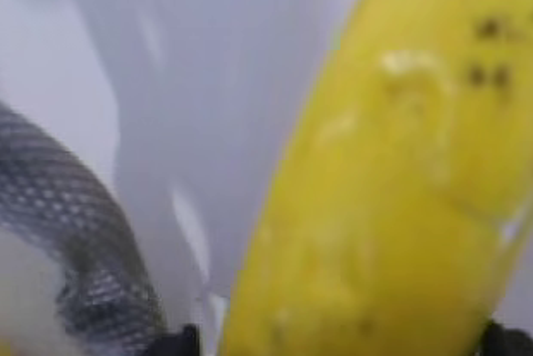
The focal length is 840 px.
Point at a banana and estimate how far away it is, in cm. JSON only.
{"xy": [499, 11], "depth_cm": 9.4}
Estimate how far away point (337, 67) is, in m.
0.10
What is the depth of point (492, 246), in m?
0.10
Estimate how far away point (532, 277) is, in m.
0.14
